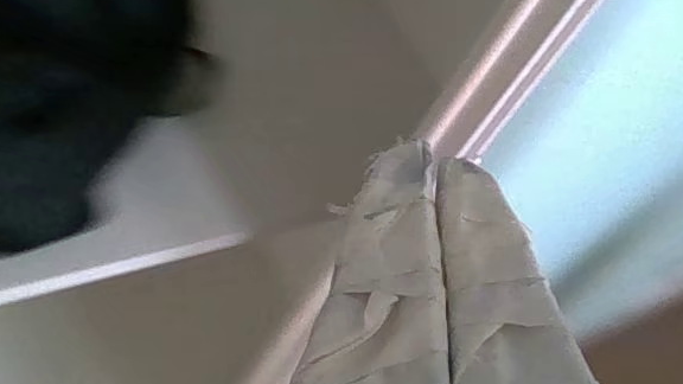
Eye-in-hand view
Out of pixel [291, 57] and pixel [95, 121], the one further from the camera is pixel [291, 57].
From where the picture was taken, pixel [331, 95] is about 772 mm away.
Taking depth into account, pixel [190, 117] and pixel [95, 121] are 179 mm apart.
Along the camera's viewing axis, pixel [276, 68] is 772 mm out.
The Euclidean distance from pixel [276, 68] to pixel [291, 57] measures 27 mm.
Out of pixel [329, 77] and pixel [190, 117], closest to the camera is pixel [190, 117].
